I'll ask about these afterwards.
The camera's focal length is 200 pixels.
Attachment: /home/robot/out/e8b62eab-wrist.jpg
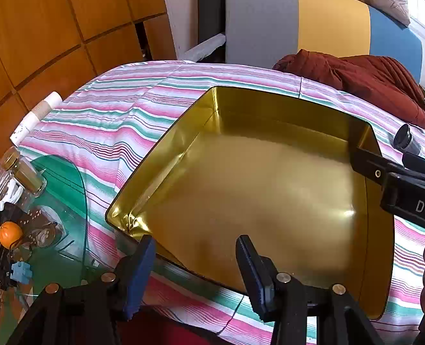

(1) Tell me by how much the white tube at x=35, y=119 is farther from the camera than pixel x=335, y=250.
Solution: About 292 millimetres.
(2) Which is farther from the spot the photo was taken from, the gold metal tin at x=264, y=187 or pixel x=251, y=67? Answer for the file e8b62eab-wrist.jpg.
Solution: Pixel x=251, y=67.
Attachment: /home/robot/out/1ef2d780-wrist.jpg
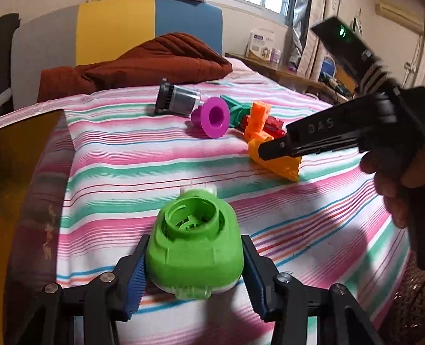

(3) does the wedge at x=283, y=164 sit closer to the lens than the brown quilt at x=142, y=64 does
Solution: Yes.
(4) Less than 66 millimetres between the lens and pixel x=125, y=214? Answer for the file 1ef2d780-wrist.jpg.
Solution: No.
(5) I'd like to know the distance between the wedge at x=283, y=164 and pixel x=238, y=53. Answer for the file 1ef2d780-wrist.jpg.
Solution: About 1383 millimetres.
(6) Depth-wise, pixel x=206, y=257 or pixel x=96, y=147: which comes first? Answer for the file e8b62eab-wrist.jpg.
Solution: Pixel x=206, y=257.
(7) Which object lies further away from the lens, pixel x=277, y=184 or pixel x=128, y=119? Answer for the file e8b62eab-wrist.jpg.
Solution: Pixel x=128, y=119.
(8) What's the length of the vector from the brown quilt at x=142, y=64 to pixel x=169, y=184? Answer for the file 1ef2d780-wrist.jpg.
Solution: About 344 millimetres.
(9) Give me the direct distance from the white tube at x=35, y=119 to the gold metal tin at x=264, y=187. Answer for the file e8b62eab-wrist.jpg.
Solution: About 736 millimetres.
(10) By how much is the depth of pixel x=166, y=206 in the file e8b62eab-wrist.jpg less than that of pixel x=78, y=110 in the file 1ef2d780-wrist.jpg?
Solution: 49 millimetres.
